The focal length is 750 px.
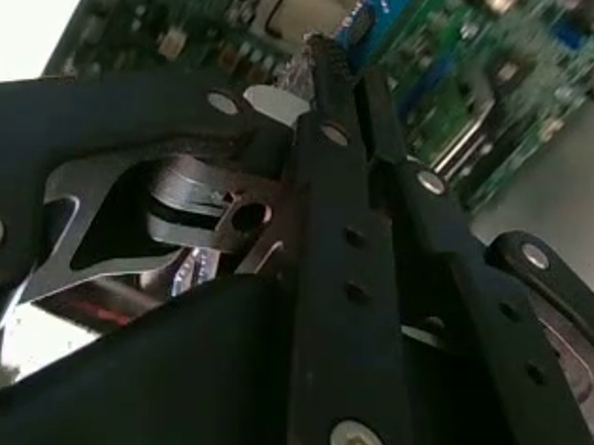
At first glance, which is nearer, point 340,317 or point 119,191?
point 340,317

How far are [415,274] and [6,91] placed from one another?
62 mm

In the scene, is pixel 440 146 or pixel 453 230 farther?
pixel 440 146

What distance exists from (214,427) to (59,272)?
3.8cm

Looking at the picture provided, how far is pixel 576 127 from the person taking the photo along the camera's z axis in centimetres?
41.5

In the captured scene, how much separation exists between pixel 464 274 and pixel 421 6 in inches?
12.06

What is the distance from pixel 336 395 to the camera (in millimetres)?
73

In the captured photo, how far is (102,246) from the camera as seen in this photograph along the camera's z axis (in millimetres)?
108

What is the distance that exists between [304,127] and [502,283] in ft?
0.131

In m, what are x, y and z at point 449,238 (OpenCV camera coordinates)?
(0.024, 0.002, 0.117)

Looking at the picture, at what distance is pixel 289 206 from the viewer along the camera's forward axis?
0.105m

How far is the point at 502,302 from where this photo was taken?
100 mm

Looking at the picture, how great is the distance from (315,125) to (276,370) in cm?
5.6

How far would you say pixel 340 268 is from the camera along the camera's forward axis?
0.297 ft

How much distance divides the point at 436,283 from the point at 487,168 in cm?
34.2

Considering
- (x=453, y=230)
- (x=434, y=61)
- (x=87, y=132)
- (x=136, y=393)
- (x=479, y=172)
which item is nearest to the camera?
(x=136, y=393)

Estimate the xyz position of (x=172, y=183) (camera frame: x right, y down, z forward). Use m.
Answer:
(-0.019, -0.006, 0.113)

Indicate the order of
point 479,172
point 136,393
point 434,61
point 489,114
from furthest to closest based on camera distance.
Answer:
1. point 479,172
2. point 434,61
3. point 489,114
4. point 136,393

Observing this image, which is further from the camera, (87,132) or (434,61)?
(434,61)

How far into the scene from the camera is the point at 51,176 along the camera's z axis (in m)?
0.086

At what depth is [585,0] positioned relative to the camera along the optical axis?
36.6 cm

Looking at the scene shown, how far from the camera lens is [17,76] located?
0.256m

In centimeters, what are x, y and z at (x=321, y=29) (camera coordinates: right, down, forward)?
(1.3, -10.1, 38.4)
